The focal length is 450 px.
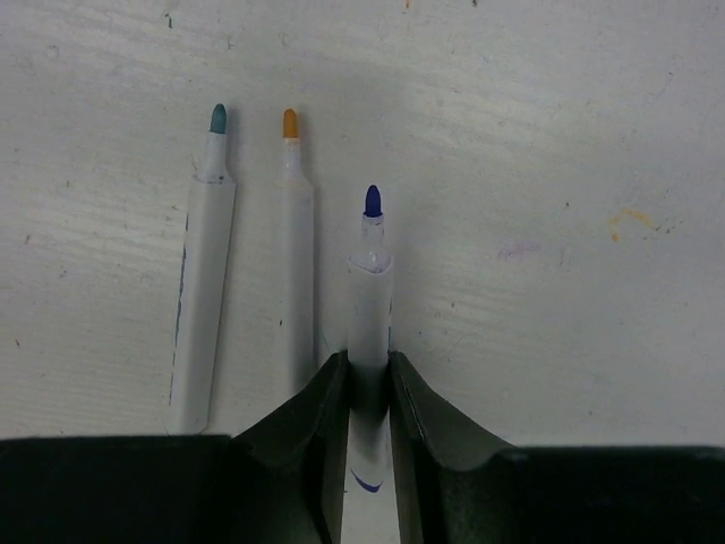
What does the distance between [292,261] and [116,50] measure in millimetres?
73

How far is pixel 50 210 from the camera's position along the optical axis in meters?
0.131

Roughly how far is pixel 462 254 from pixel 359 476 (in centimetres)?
8.8

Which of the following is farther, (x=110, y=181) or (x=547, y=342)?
(x=547, y=342)

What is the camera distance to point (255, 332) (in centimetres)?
14.3

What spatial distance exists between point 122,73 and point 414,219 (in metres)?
0.091

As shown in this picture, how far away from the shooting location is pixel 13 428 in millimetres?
155

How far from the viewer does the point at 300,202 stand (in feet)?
0.416

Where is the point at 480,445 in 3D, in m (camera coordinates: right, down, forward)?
(0.018, 0.028, 0.074)

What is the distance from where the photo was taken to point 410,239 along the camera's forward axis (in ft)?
0.453

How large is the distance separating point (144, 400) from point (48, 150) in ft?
0.278

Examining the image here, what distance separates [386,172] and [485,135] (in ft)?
0.100

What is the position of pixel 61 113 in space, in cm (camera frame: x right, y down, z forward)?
(-8.6, -4.6, 12.3)

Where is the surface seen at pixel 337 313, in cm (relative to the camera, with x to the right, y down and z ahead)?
(-1.1, 1.1, 14.5)

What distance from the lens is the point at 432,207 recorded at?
5.32 inches

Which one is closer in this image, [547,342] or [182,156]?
[182,156]

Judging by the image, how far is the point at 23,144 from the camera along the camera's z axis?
0.125 metres

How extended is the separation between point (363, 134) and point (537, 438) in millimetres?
125

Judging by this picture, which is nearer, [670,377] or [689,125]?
[689,125]

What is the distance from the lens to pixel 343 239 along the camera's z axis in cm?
13.7

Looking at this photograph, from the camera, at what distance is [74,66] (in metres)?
0.119
